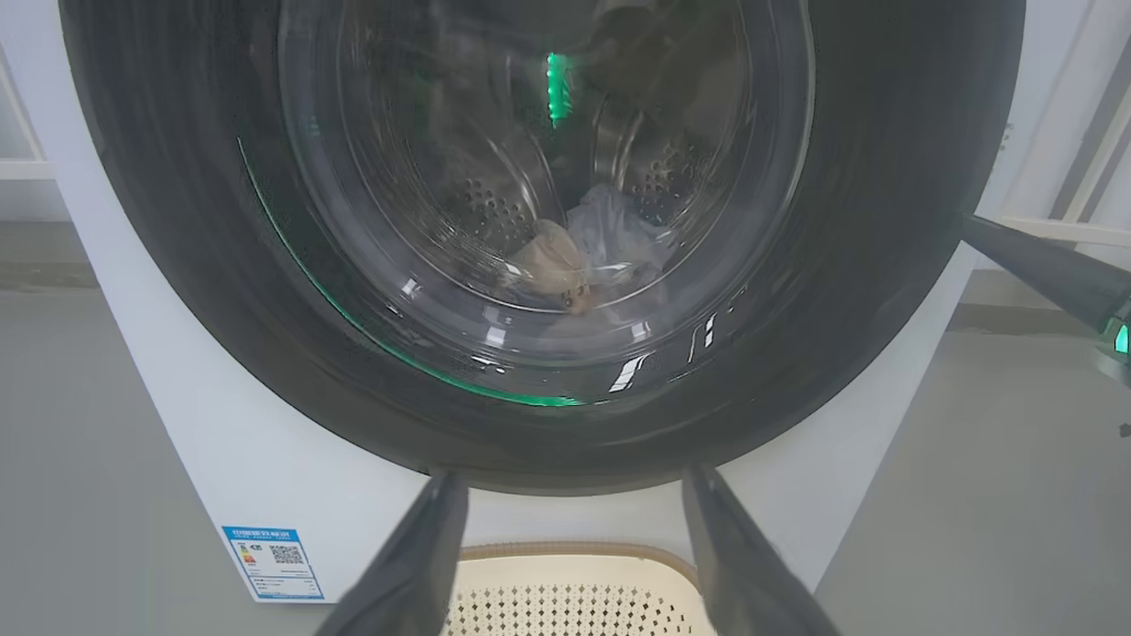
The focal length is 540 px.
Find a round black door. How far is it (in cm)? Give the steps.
Location: (857, 277)
Opposite edges: (146, 247), (956, 247)
Span in the image = 956 − 146 = 810 px
Real span ≈ 44.9 cm
Depth = focal length × real span / span in the image = 540 × 44.9 / 810 = 29.9 cm
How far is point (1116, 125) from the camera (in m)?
1.109
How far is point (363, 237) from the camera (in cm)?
34.2
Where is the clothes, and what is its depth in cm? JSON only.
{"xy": [592, 248], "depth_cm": 40.0}
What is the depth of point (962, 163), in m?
0.268
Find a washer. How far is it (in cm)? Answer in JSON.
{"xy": [249, 464], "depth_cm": 41.5}
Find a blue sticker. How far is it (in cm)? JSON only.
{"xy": [271, 562], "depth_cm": 48.2}
